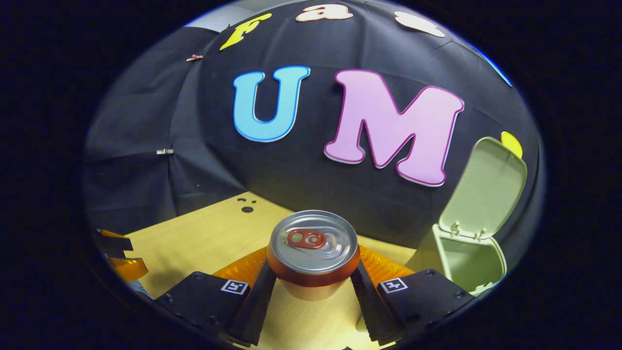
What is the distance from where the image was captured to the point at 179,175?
0.641m

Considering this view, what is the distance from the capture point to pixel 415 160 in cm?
33.9

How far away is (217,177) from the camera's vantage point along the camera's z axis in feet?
2.339

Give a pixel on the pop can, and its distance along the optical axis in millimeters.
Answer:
(313, 253), 85 millimeters

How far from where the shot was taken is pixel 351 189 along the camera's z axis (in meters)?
0.476

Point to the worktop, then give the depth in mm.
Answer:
(204, 238), 402 mm

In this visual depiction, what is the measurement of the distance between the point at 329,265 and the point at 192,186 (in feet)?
3.125

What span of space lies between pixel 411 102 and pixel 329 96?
0.221 m

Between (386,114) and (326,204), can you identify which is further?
(326,204)

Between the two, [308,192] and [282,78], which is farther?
[308,192]

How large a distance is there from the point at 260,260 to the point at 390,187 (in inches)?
16.16

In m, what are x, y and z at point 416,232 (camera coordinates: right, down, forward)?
(0.378, 0.213, 0.436)

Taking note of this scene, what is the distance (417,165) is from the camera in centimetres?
34.0

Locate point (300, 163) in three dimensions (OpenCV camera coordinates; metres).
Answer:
(-0.036, -0.063, 0.511)

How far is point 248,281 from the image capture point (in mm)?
73

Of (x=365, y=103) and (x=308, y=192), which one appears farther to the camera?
(x=308, y=192)

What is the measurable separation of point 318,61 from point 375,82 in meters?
0.178

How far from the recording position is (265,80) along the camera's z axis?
1.312 ft

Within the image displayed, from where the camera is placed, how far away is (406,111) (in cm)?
29.7
